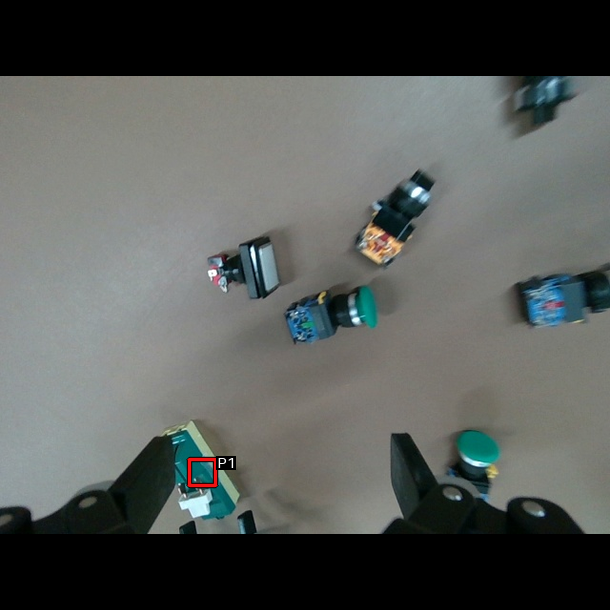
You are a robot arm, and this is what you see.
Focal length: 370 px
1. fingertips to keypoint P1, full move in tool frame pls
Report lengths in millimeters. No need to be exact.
Travel 106 millimetres left, 157 millimetres down and 238 millimetres forward.
